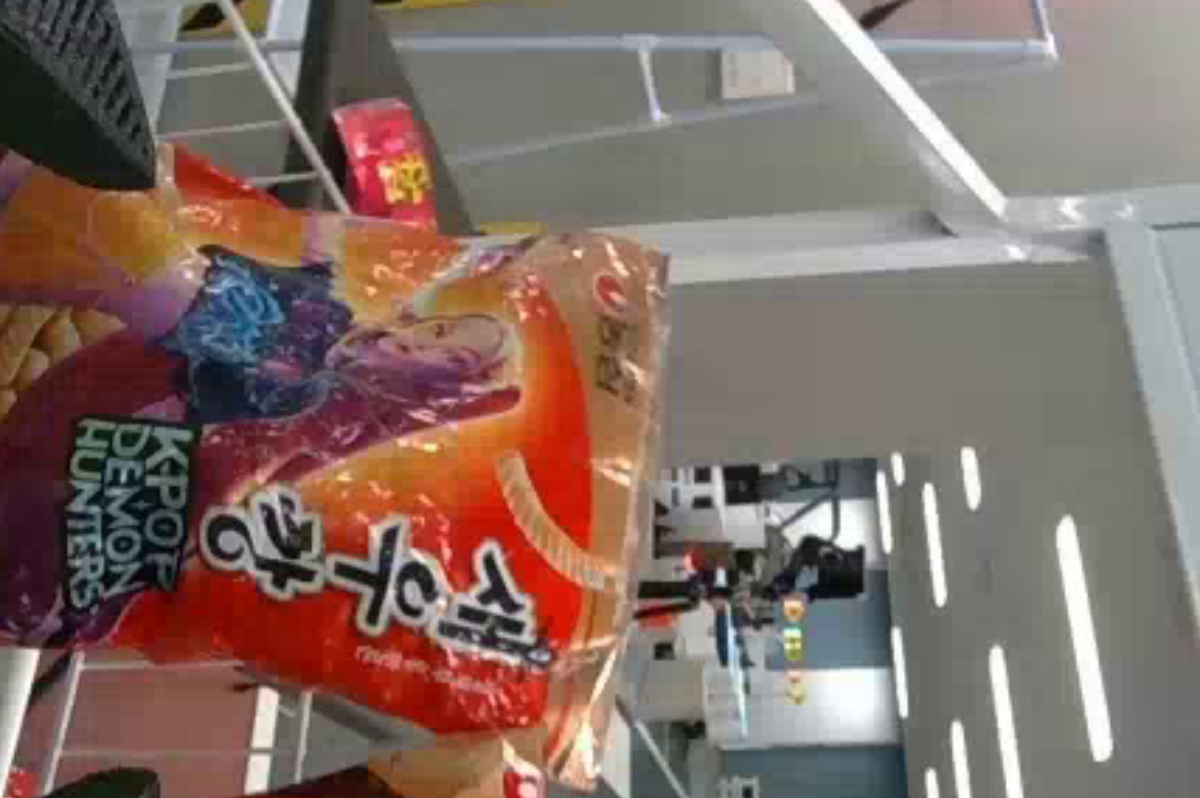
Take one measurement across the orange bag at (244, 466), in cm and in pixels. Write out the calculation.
True span ≈ 13.2 cm
Edges: (214, 659), (285, 209)
Span in the image = √((285 - 214)² + (659 - 209)²) = 456 px
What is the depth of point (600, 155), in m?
1.794
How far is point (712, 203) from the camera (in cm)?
174.6
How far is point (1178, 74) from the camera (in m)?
1.651
